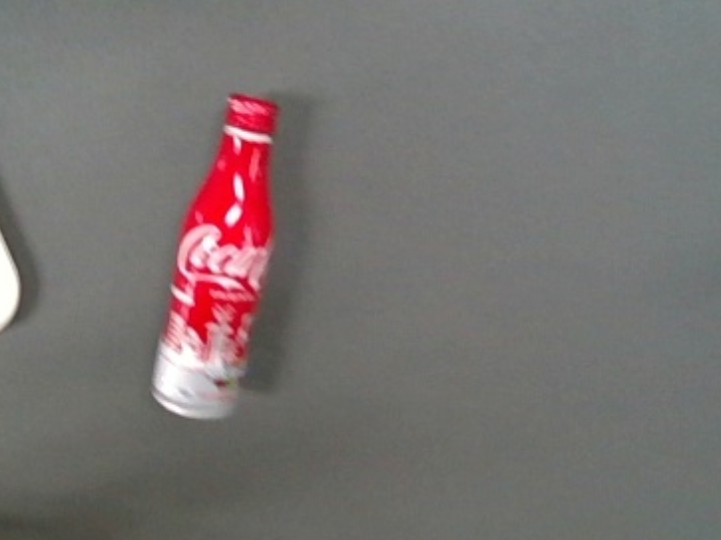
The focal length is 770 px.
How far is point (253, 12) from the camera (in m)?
0.43
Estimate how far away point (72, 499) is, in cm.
52.9
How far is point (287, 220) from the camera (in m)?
0.46
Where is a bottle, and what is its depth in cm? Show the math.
Position in the image: (228, 232)
Edges: (190, 417), (254, 99)
Apparent span = √((254 - 190)² + (417 - 99)²) = 324 px
Actual span ≈ 18.6 cm
Depth = focal length · actual span / apparent span = 770 · 18.6 / 324 = 44.2 cm
